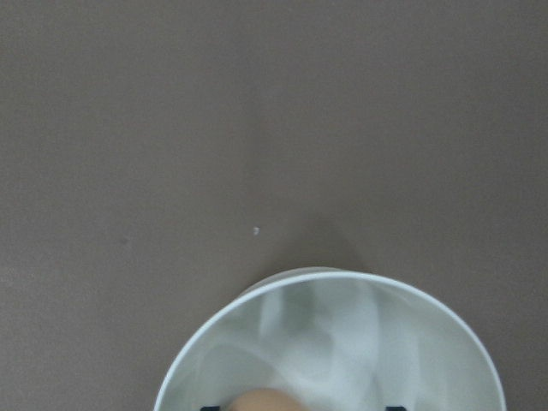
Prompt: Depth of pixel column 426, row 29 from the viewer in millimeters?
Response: 161

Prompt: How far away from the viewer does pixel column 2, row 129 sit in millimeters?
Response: 158

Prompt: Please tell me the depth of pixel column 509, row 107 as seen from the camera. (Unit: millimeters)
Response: 168

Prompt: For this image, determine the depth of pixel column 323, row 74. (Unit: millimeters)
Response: 162

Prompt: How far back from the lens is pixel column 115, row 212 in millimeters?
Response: 166

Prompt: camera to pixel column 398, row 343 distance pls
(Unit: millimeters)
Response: 177

